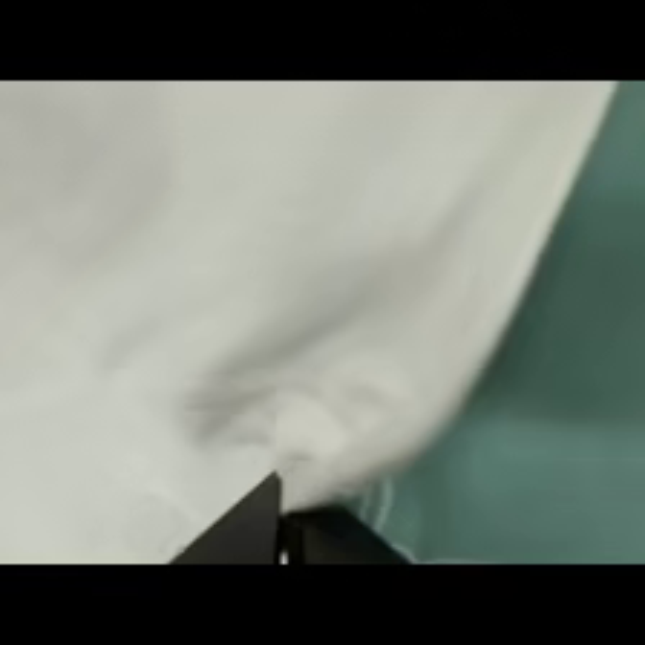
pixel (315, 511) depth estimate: 16 cm
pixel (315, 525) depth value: 15 cm
